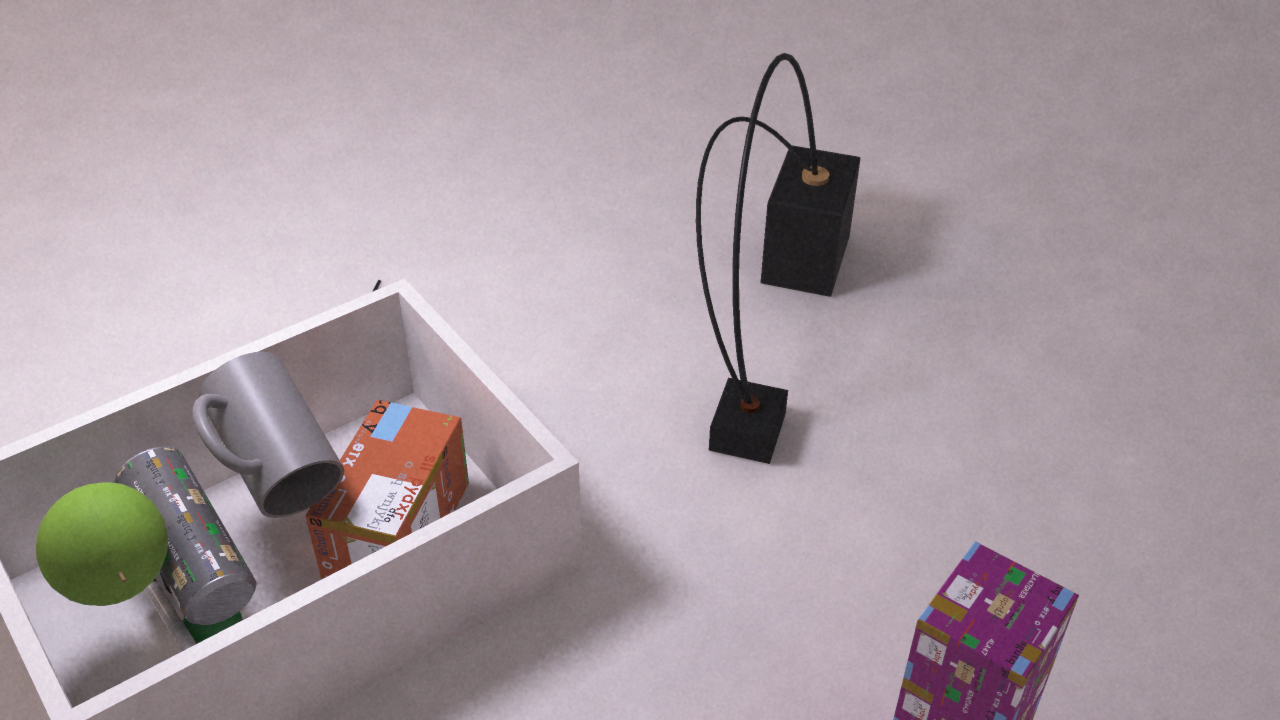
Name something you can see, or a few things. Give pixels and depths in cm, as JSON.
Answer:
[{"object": "box", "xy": [389, 484], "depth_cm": 100.7}]

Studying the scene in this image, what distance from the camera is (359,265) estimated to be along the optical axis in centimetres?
133.0

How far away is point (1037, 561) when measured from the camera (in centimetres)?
106.1

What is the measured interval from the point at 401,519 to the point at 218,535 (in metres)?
0.129

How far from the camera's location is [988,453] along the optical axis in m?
1.147

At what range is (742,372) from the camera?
3.671 ft

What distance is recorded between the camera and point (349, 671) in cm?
94.8

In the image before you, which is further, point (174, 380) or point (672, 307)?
point (672, 307)

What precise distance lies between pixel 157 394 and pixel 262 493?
150 millimetres

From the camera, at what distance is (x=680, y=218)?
139.0cm

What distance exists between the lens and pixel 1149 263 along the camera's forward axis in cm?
134.0

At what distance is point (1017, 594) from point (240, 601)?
0.534m

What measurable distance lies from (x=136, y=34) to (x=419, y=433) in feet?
2.928

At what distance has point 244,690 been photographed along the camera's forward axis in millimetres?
890

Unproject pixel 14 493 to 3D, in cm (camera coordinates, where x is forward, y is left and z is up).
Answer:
(99.4, 46.4, -9.9)

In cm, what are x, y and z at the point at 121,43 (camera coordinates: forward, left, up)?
(164.5, 63.7, 38.9)

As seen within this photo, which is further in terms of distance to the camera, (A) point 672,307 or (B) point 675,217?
(B) point 675,217

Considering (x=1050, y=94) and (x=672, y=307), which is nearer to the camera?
(x=672, y=307)
